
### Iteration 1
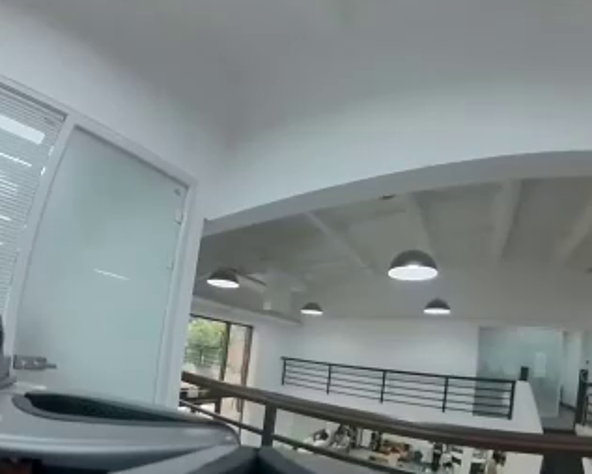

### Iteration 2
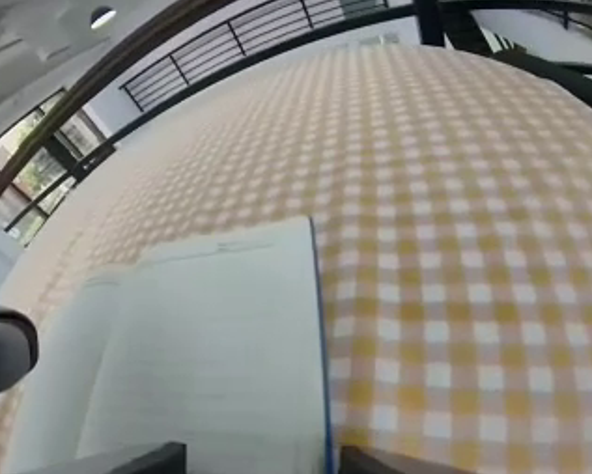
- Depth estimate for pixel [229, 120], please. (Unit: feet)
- 1.4 feet
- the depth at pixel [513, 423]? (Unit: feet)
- 0.3 feet
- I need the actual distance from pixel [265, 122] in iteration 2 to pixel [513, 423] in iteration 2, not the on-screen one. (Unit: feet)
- 1.2 feet
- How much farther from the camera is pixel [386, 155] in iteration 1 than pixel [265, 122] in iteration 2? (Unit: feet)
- 4.2 feet
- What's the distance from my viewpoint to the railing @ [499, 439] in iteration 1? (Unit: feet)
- 2.7 feet
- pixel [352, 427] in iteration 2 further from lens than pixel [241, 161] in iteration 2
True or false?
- false
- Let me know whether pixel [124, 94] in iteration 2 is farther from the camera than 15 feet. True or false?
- true
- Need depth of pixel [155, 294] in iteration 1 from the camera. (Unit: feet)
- 5.9 feet
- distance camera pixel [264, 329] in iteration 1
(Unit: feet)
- 26.2 feet
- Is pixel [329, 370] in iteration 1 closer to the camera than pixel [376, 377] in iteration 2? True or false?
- false
